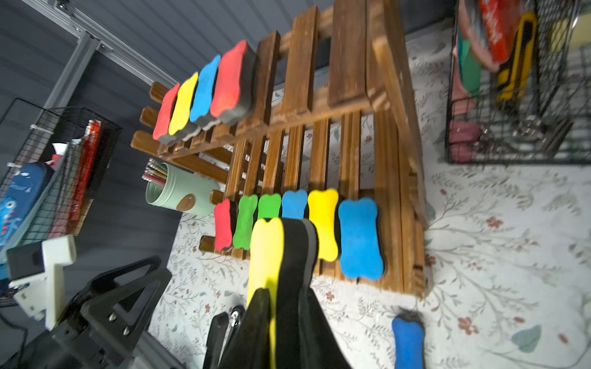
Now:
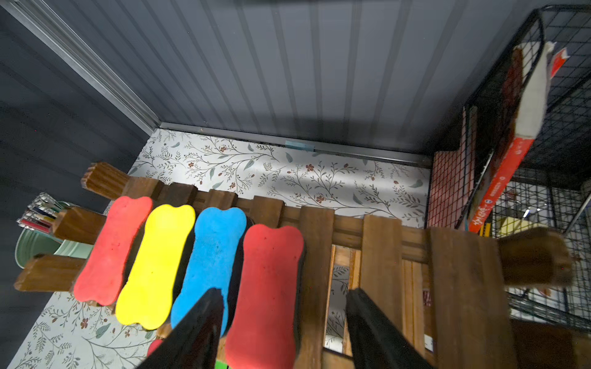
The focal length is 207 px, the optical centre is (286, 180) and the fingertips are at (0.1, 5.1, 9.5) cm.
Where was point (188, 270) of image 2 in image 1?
[195, 95]
